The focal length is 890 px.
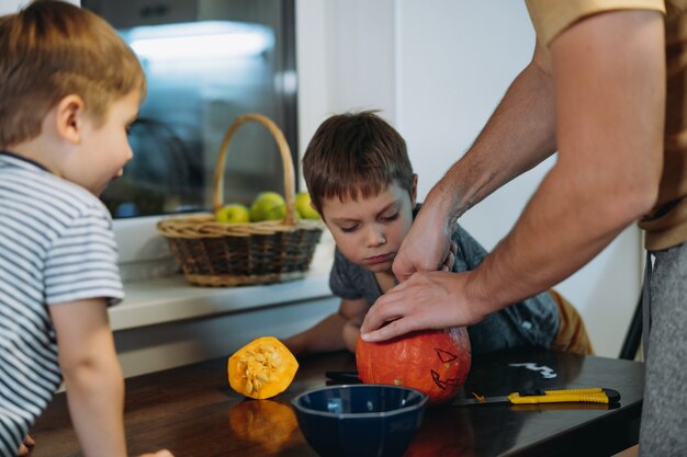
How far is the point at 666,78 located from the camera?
1.01m

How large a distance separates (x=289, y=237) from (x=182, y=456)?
935 mm

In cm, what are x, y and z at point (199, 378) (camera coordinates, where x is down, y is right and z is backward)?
(26, -25, -152)

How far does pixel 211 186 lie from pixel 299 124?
12.8 inches

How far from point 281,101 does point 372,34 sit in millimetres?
316

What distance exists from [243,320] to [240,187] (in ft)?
1.55

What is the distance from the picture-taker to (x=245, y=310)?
2094 mm

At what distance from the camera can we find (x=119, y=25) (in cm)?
212

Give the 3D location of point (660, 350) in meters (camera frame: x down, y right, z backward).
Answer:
(0.14, 0.36, -1.01)

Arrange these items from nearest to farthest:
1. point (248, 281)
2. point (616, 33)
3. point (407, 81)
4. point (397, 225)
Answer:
1. point (616, 33)
2. point (397, 225)
3. point (248, 281)
4. point (407, 81)

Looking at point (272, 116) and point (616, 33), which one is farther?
point (272, 116)

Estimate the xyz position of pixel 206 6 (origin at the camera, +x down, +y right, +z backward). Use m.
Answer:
(-0.58, -0.35, -2.32)

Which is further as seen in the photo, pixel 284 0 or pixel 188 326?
pixel 284 0

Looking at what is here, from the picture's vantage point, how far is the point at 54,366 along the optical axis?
965 mm

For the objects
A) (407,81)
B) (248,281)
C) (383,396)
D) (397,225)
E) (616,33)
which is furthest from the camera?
(407,81)

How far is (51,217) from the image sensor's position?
92cm

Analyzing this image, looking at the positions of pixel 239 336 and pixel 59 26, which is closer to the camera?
pixel 59 26

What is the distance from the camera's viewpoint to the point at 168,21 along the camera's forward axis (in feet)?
7.29

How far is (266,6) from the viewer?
245 cm

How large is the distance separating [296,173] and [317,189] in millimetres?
811

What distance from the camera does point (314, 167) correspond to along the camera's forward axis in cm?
169

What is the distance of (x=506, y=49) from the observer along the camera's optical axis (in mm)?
2613

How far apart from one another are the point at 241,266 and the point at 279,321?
0.25 metres
